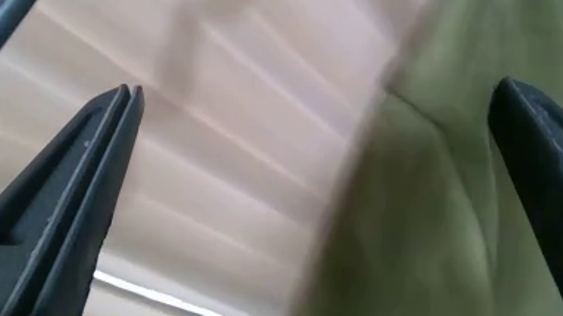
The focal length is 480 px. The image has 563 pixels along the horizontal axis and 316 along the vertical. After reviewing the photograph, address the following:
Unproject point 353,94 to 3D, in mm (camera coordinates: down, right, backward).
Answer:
(-128, 139, -957)

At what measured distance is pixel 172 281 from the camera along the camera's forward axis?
753 mm

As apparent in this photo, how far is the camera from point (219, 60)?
0.748m

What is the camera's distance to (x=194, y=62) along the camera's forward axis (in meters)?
0.725

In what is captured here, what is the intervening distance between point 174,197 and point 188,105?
145 mm

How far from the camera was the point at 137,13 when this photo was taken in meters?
0.656

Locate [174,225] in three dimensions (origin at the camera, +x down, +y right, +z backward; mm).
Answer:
(105, -172, -760)

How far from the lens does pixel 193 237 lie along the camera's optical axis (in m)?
0.785

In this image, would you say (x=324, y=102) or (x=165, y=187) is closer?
(x=165, y=187)

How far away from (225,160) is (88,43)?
279 mm

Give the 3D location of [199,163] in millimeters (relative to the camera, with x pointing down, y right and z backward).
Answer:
(8, -132, -753)

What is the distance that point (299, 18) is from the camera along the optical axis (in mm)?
836

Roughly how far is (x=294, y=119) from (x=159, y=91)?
0.259 m

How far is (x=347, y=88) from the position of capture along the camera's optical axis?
3.093ft

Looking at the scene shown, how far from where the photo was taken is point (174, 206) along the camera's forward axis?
0.754 m

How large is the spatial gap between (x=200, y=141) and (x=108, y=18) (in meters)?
0.230

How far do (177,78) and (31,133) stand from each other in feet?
0.705

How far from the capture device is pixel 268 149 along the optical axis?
33.59 inches

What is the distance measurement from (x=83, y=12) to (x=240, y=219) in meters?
0.412
